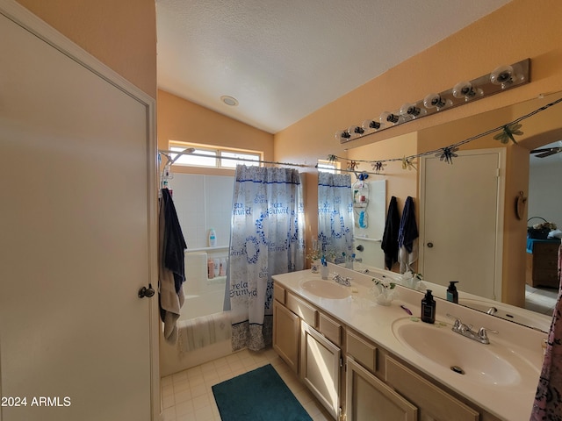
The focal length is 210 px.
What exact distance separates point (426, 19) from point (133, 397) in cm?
263

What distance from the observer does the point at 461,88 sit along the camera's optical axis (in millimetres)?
1158

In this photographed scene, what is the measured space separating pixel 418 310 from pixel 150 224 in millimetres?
1754

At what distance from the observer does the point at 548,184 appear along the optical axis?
3.33ft

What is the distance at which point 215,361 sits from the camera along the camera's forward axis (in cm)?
207

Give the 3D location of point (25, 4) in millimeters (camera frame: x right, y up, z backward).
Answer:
(-812, 655, -676)

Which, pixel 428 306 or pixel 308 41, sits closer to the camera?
pixel 428 306

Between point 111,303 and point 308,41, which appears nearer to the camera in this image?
point 111,303

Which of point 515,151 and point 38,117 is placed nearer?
point 38,117

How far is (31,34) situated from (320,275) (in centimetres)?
219

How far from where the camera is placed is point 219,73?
6.57ft

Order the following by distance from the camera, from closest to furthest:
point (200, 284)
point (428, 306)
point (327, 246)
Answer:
point (428, 306) < point (327, 246) < point (200, 284)

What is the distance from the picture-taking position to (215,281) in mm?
2932

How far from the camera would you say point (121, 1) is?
1070mm

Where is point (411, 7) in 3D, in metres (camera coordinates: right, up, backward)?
(0.69, 1.08, -1.12)

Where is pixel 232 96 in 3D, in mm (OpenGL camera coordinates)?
(-556, 1298, -2426)

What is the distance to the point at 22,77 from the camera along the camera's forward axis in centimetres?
64

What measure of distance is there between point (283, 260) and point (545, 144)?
80.7 inches

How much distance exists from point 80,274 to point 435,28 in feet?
7.08

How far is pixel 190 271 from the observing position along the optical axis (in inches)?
111

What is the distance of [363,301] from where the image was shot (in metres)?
1.50

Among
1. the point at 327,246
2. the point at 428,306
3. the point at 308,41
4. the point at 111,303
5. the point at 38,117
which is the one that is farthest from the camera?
the point at 327,246

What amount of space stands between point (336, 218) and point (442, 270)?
39.6 inches
